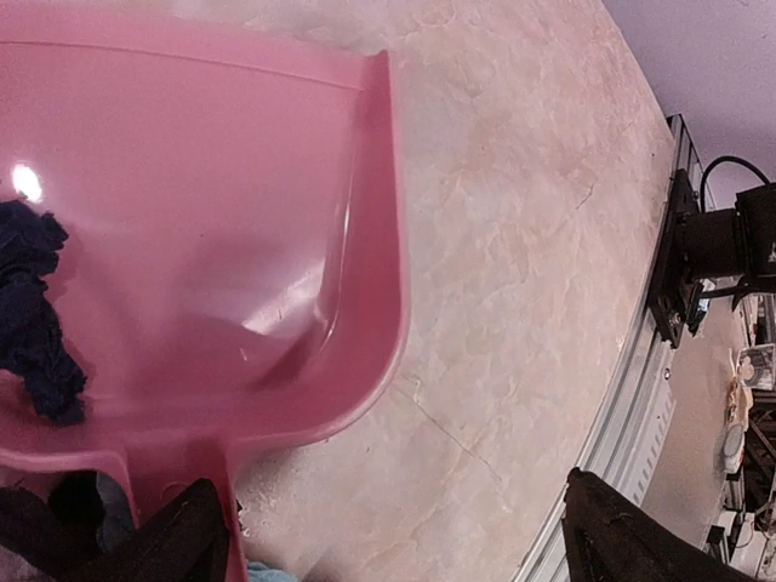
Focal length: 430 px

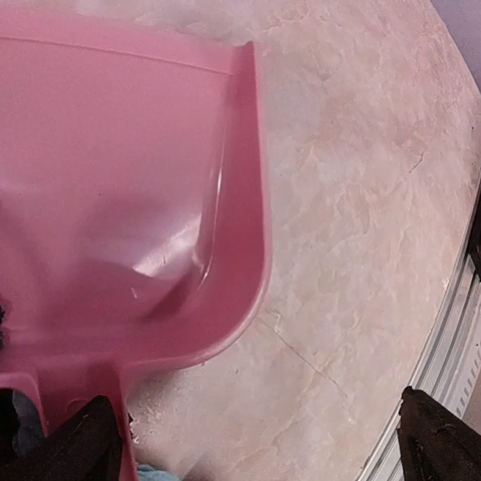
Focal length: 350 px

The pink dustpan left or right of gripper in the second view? Left
